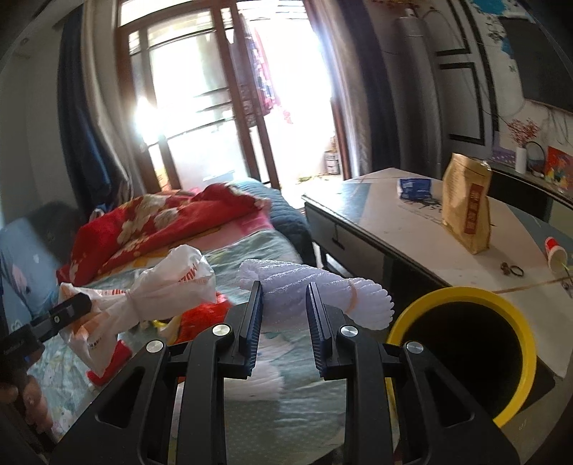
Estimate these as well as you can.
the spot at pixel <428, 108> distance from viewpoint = 142.3 centimeters
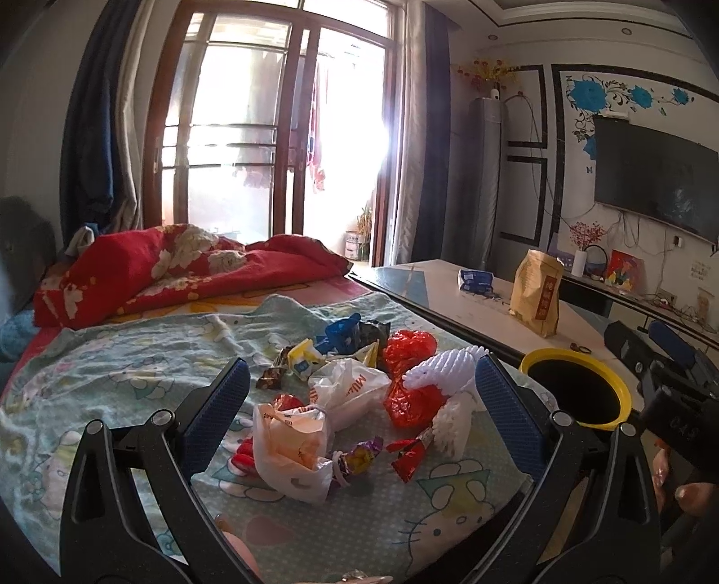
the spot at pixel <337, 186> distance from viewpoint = 265.0 centimeters
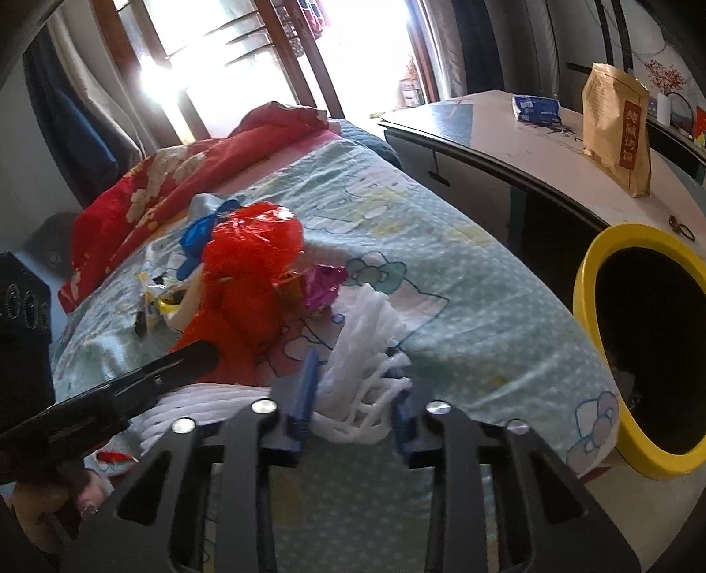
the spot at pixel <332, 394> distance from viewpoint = 10.4 centimeters
